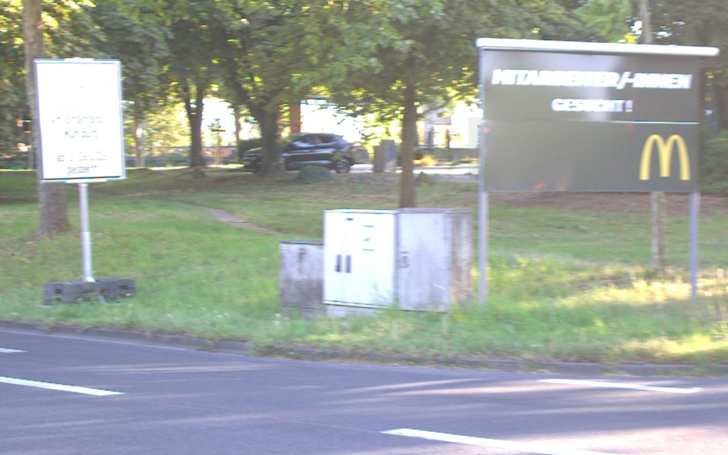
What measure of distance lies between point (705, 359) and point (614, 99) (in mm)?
3913

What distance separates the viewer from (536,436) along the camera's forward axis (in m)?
11.2

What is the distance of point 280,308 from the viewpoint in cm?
2032

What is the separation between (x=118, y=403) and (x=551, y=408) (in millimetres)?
3364

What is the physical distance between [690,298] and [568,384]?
15.4 ft

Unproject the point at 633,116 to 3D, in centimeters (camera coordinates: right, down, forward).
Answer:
(288, -118, 1806)

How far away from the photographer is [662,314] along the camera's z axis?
17722 millimetres

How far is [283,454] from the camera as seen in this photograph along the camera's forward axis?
10.4 metres

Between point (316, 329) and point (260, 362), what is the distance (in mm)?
1017

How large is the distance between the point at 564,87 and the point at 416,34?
15562 millimetres

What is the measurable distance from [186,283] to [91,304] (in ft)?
8.78

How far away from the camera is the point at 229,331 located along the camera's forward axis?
60.0 feet

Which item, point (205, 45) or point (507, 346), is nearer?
point (507, 346)

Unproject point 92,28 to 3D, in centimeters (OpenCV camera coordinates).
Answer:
(-715, -519, 4406)

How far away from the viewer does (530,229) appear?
113ft

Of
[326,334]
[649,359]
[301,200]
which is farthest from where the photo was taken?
[301,200]

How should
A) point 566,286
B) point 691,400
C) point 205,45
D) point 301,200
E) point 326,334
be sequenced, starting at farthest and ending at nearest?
point 205,45 > point 301,200 > point 566,286 > point 326,334 > point 691,400

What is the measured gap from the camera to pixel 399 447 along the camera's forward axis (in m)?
10.7

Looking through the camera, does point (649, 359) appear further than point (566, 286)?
No

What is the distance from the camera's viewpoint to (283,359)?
17.3 m

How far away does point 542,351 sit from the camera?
621 inches

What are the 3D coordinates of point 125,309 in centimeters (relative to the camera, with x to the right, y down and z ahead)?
(-298, 102, 2094)

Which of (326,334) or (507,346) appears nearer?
(507,346)
